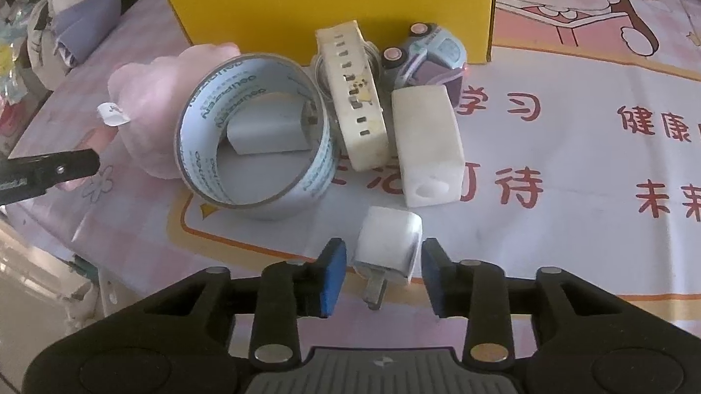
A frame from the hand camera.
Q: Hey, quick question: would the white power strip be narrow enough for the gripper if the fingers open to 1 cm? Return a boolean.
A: false
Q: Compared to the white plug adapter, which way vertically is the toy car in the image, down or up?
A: up
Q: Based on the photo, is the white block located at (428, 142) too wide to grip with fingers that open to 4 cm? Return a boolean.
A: false
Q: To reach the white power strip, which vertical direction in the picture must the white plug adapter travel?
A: up
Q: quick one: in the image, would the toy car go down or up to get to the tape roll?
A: down
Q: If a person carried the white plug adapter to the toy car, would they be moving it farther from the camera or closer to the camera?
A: farther
